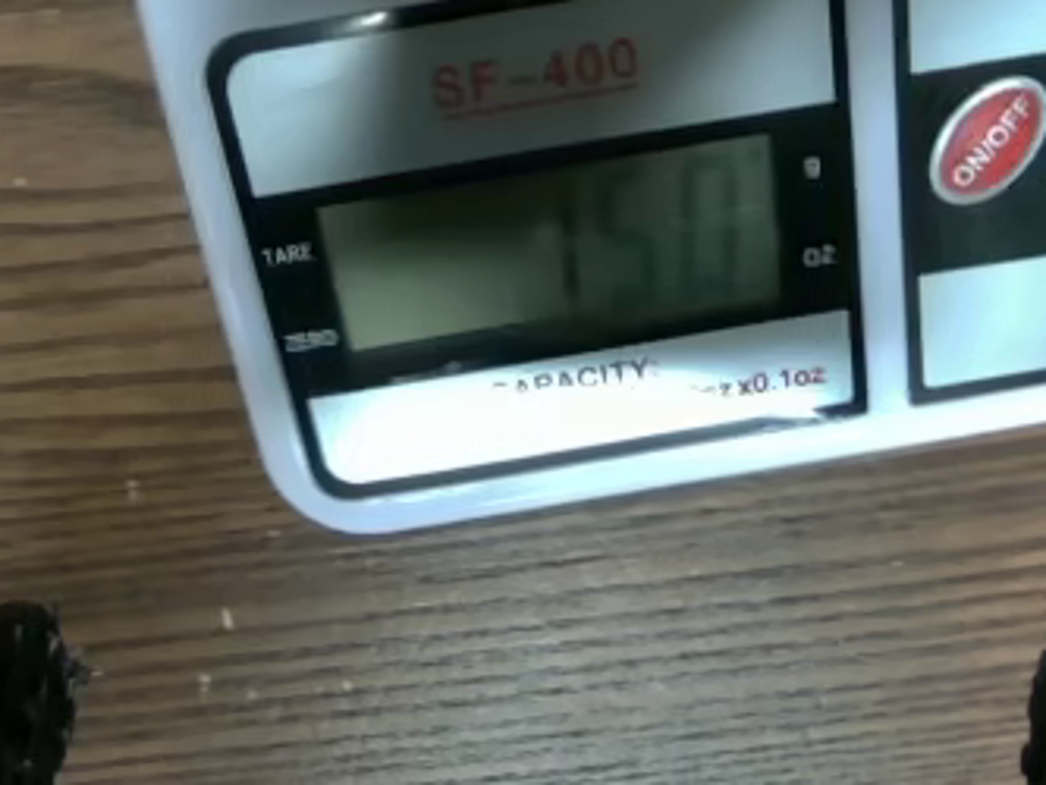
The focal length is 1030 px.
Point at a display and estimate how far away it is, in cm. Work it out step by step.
Position in the image: (551, 237)
Endpoints: (337, 292), (774, 219)
Size in the image = sqrt((774 - 337)**2 + (292 - 219)**2) = 443 px
Physical size ~ 5.0 cm
Depth = focal length * physical size / size in the image = 1030 * 5.0 / 443 = 11.6 cm
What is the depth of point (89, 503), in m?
0.14
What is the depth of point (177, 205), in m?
0.13
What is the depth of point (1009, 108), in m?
0.11
